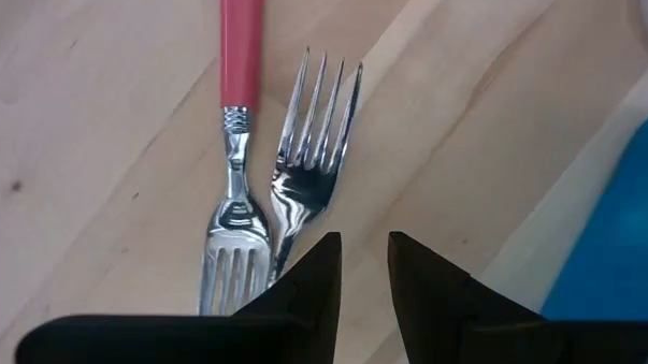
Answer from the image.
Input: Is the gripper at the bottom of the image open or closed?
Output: Open, with a visible gap
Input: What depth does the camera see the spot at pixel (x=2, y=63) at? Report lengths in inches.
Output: ~5.6 in
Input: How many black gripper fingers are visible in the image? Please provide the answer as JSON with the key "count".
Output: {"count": 2}
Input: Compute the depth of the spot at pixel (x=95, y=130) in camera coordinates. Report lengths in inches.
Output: ~5.6 in
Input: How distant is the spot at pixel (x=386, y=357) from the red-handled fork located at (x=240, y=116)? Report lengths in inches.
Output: ~4.6 in
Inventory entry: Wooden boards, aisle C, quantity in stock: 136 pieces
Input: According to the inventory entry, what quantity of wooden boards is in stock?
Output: The inventory entry lists 136 pieces in stock.
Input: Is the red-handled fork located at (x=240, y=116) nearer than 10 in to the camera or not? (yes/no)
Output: yes
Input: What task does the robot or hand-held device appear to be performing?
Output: Apparently picking up forks
